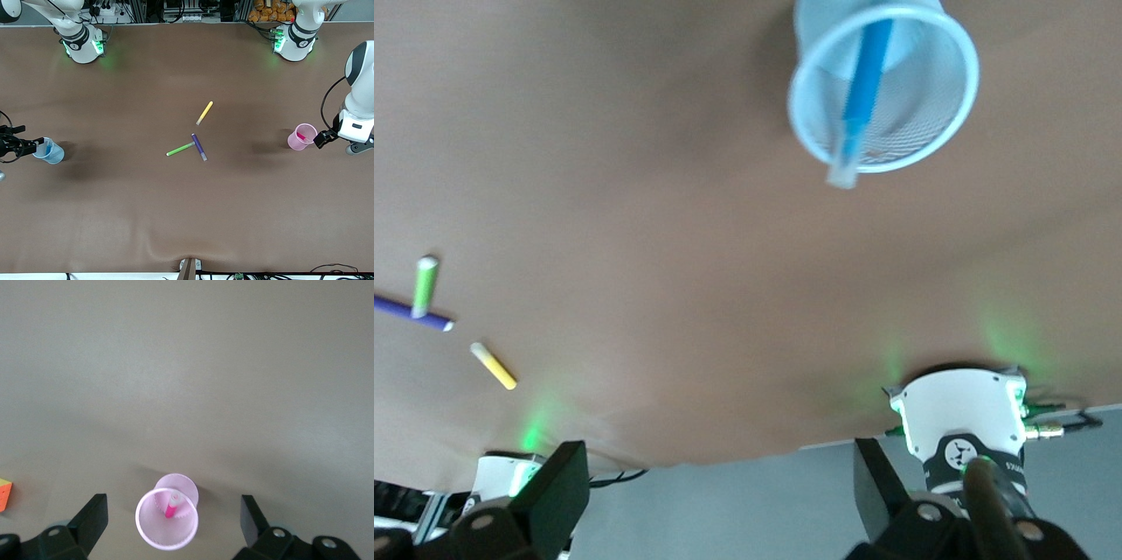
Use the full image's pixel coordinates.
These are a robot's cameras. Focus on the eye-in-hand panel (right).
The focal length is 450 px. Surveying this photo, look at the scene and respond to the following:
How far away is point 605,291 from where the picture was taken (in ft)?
1.739

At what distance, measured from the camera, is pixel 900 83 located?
11.29 inches

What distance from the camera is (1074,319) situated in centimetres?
51.7

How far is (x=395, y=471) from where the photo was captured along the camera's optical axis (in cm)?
130.7

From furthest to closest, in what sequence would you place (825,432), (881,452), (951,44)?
(825,432) > (951,44) > (881,452)

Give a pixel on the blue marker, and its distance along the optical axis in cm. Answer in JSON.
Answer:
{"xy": [862, 88], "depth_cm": 24.6}

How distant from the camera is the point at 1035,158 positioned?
0.353 metres

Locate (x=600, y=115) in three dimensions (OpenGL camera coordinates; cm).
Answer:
(-11.6, 12.9, -34.8)

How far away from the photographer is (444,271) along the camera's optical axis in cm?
51.9

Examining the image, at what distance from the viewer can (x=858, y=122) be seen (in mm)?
246

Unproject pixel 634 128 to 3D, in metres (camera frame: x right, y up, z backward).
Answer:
(-0.092, 0.122, -0.355)

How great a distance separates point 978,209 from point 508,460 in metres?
1.110

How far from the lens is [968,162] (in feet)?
1.186

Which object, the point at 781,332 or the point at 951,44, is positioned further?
the point at 781,332

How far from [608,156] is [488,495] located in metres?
0.978

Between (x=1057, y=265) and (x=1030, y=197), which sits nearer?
(x=1030, y=197)

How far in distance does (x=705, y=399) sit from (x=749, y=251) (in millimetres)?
382

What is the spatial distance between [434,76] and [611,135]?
0.131 meters
